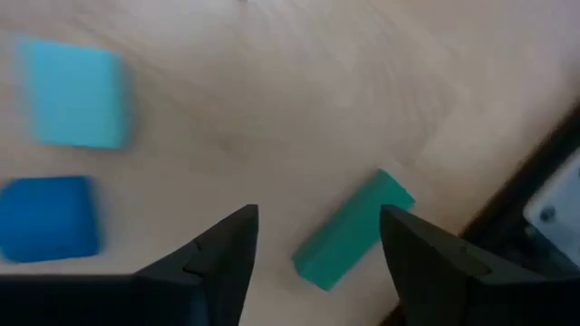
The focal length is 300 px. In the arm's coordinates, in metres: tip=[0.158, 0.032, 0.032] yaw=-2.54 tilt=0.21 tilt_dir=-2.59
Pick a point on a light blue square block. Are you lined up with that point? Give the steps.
Light blue square block: at (77, 93)
Spot straight below the gripper: (293, 167)
Gap right in the picture ≈ -0.085 m
Gap up in the picture ≈ 0.042 m
Picture right, in the arm's axes = (cos(yaw), sin(yaw)) = (cos(-2.54), sin(-2.54)) = (-0.824, -0.566)
Picture up, in the arm's axes = (-sin(yaw), cos(yaw)) = (0.566, -0.824)
Move = gap right × picture right + gap up × picture up = -0.085 × (-0.824, -0.566) + 0.042 × (0.566, -0.824) = (0.094, 0.014) m
New position = tip + move = (0.158, 0.032) + (0.094, 0.014) = (0.252, 0.046) m
Distance to move = √(0.094² + 0.014²) = 0.095 m
Lined up (within 0.02 m)? 0.095 ≥ 0.02, so no
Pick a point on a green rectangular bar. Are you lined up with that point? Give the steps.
Green rectangular bar: at (352, 229)
Spot straight below the gripper: (293, 167)
Gap right in the picture ≈ 0.033 m
Gap up in the picture ≈ -0.036 m
Picture right, in the arm's axes = (cos(yaw), sin(yaw)) = (cos(-2.54), sin(-2.54)) = (-0.824, -0.566)
Picture up, in the arm's axes = (-sin(yaw), cos(yaw)) = (0.566, -0.824)
Move = gap right × picture right + gap up × picture up = 0.033 × (-0.824, -0.566) + (-0.036) × (0.566, -0.824) = (-0.048, 0.011) m
New position = tip + move = (0.158, 0.032) + (-0.048, 0.011) = (0.110, 0.043) m
Distance to move = √((-0.048)² + 0.011²) = 0.049 m
Lined up (within 0.02 m)? 0.049 ≥ 0.02, so no
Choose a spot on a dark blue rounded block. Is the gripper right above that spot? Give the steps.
Dark blue rounded block: at (50, 217)
Spot straight below the gripper: (293, 167)
Gap right in the picture ≈ -0.107 m
Gap up in the picture ≈ -0.008 m
Picture right, in the arm's axes = (cos(yaw), sin(yaw)) = (cos(-2.54), sin(-2.54)) = (-0.824, -0.566)
Picture up, in the arm's axes = (-sin(yaw), cos(yaw)) = (0.566, -0.824)
Move = gap right × picture right + gap up × picture up = -0.107 × (-0.824, -0.566) + (-0.008) × (0.566, -0.824) = (0.084, 0.067) m
New position = tip + move = (0.158, 0.032) + (0.084, 0.067) = (0.242, 0.099) m
Distance to move = √(0.084² + 0.067²) = 0.107 m
Lined up (within 0.02 m)? 0.107 ≥ 0.02, so no
